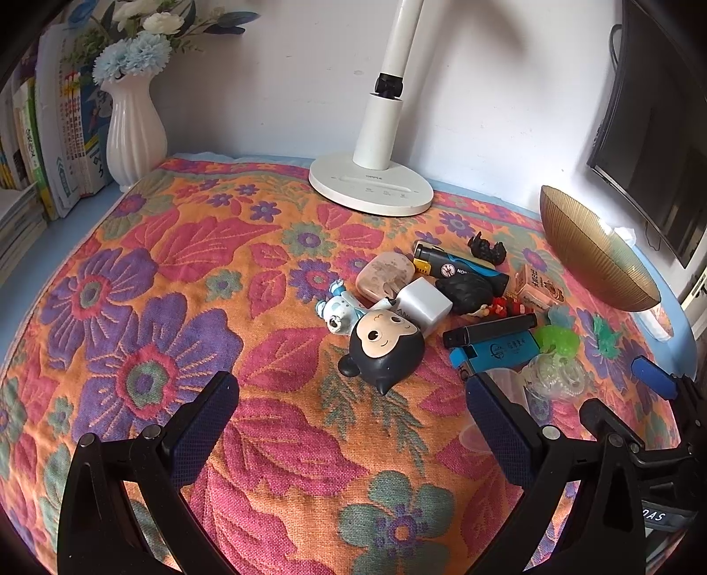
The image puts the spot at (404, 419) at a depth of 13.4cm.
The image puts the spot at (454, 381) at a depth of 15.3cm.
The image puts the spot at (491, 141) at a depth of 36.5cm.
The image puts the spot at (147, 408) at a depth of 10.3cm.
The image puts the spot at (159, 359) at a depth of 12.5cm.
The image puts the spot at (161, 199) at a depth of 23.4cm.
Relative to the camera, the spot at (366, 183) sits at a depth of 29.6cm.
